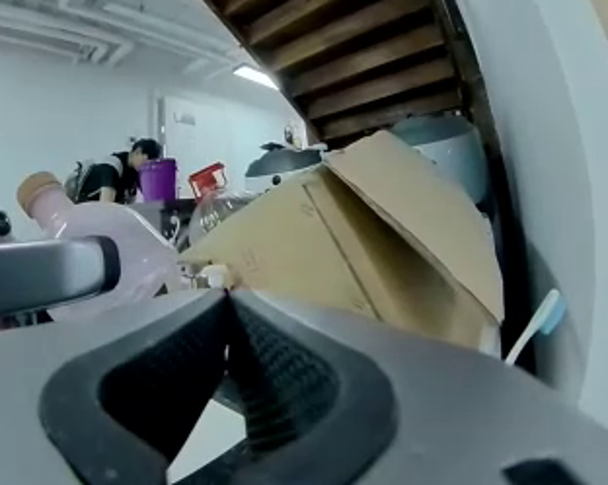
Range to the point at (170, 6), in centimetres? 174 cm.
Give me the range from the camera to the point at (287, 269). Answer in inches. Roughly 16 in.
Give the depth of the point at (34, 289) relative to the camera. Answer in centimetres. 9 cm, roughly.
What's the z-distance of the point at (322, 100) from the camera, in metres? I'd say 2.38 m.
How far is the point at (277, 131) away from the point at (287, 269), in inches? Around 167 in, point to point.
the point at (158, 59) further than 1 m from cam yes
